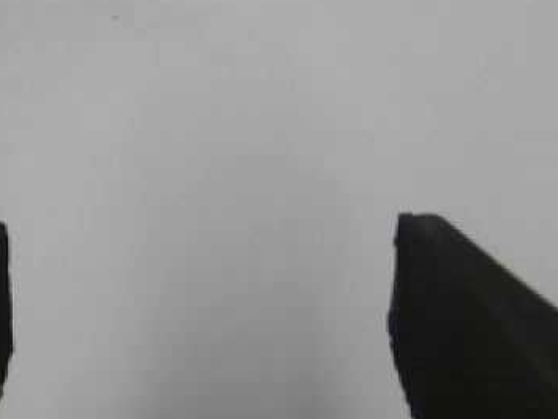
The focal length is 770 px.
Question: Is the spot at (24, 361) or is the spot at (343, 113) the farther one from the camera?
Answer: spot at (343, 113)

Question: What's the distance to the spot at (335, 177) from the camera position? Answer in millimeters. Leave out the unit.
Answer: 412

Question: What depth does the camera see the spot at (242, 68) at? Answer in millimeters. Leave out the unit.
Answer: 442

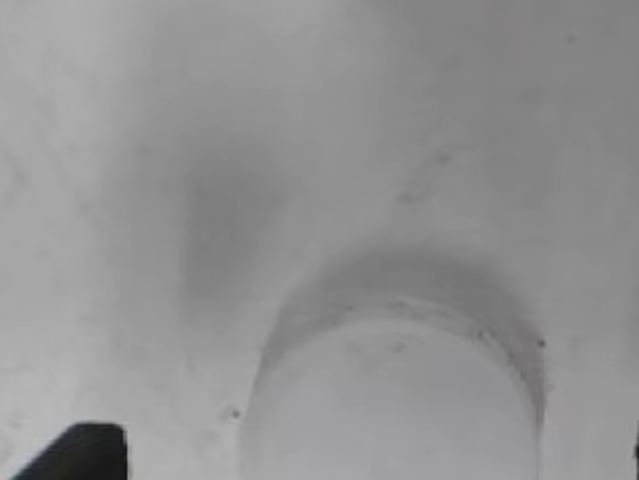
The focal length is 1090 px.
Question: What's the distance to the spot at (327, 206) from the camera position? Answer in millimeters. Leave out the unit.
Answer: 142

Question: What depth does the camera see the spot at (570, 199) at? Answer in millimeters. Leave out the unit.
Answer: 138

